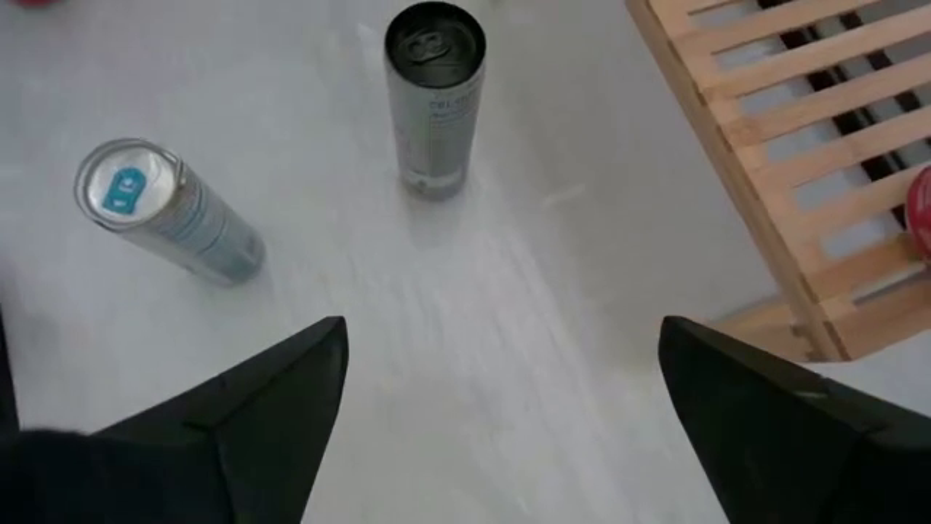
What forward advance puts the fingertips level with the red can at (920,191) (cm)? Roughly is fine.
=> 13
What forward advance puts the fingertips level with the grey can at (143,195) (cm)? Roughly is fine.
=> 15
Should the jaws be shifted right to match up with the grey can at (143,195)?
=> no
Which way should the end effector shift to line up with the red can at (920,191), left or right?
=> right
